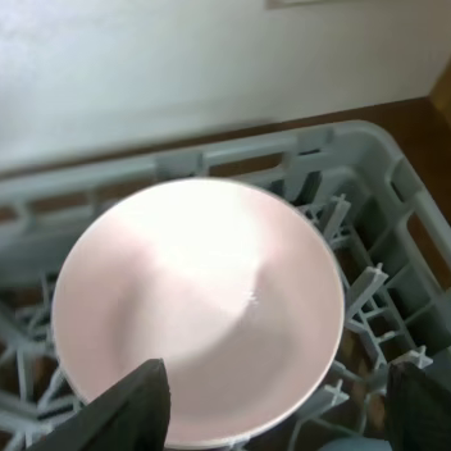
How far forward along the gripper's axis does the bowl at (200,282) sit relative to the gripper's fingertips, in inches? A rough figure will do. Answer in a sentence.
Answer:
Along where the gripper points, the separation between its tips and the bowl at (200,282) is 5 inches.
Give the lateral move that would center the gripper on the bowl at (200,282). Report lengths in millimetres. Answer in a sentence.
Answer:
With respect to the gripper tips, the lateral displacement of the bowl at (200,282) is 42 millimetres to the left.
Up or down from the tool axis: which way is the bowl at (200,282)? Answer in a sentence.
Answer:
To aim directly at the bowl at (200,282), the end effector must shift, in its own frame, down.
